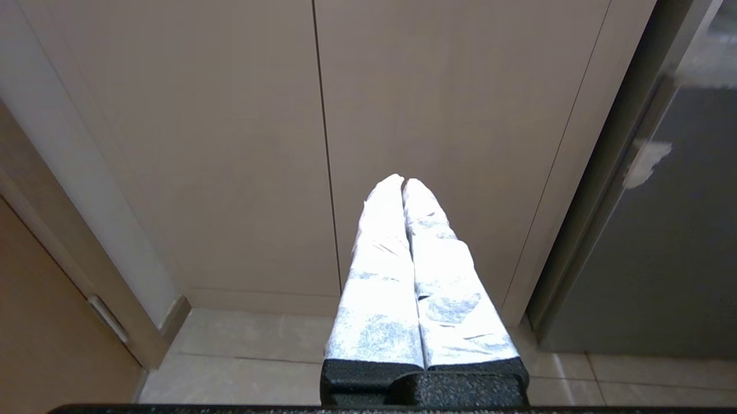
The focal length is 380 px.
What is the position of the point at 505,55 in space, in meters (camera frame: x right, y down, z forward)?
(0.234, -0.247, 0.629)

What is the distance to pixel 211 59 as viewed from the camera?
26.36 inches

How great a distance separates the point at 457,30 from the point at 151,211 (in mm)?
779

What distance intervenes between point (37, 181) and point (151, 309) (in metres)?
0.471

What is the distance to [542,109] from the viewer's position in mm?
683

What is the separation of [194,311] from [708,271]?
51.39 inches

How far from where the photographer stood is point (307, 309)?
3.706 feet

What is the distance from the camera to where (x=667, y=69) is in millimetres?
603

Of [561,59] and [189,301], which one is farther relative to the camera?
[189,301]

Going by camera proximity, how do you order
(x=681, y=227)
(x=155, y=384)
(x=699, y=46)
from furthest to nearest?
(x=155, y=384) > (x=681, y=227) > (x=699, y=46)

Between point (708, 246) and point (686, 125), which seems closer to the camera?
point (686, 125)

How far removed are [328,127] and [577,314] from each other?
2.421 feet

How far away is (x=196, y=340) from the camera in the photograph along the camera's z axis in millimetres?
1085

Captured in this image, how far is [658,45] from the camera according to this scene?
1.981ft

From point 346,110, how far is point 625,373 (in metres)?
1.003

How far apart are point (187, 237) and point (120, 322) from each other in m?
0.239

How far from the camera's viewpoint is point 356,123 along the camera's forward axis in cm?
72.7

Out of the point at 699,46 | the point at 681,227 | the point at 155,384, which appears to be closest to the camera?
the point at 699,46

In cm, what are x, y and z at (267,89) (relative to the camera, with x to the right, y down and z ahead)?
(-17.5, -21.0, 69.8)

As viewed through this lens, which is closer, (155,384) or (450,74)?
(450,74)

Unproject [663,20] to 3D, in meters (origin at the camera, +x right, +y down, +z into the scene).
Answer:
(0.469, -0.287, 0.594)

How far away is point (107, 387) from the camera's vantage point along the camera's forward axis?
85.7cm

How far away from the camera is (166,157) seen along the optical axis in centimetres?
80.8
